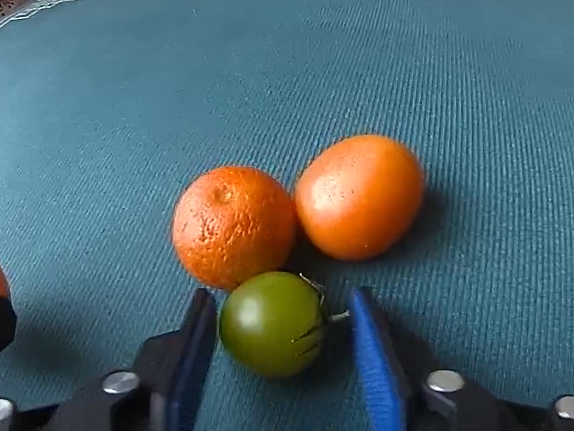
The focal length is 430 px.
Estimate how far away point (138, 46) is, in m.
0.257
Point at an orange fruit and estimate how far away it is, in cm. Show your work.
Position in the image: (235, 221)
Endpoints: (176, 250), (290, 199)
Size in pixels = sqrt((290 - 176)^2 + (250 - 199)^2) = 125 px
Physical size ≈ 3.8 cm
Distance from the camera = focal length * physical size / size in pixels = 430 * 3.8 / 125 = 13.1 cm
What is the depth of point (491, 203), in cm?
14.4
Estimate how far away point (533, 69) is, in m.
0.188
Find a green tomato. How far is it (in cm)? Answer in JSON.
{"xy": [273, 316], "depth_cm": 10.7}
